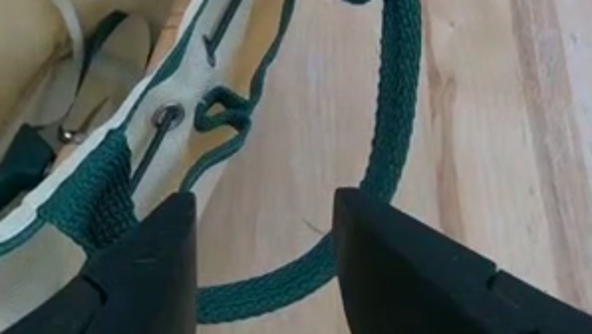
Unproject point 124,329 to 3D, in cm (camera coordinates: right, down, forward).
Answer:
(-1.7, 1.6, 6.2)

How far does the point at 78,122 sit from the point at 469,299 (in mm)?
226

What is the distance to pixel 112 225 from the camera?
0.461 ft

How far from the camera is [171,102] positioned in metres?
0.158

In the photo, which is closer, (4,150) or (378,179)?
(378,179)

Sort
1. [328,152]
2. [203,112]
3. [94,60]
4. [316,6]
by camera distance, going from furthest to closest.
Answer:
[316,6]
[328,152]
[94,60]
[203,112]

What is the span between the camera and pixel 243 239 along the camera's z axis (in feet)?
0.930

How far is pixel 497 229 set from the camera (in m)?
0.302

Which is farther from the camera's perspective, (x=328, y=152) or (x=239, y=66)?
(x=328, y=152)

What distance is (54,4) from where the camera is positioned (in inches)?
10.12

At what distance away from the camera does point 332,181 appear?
0.985 ft

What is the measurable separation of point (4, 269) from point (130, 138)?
4.0cm

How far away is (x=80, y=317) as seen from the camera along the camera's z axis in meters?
0.064

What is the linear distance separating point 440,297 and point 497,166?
0.255 metres

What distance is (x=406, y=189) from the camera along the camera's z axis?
0.304 meters

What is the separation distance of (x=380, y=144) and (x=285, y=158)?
0.105 metres

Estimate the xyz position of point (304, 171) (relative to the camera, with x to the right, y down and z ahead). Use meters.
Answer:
(0.003, 0.002, 0.301)

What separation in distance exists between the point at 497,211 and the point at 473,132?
0.040m

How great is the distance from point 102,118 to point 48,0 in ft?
0.180

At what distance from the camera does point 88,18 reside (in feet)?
0.899

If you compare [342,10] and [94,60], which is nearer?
[94,60]

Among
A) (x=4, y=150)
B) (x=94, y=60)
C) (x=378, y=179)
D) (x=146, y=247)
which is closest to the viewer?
(x=146, y=247)

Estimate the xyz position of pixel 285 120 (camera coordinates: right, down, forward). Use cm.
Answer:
(-0.6, -2.3, 31.0)
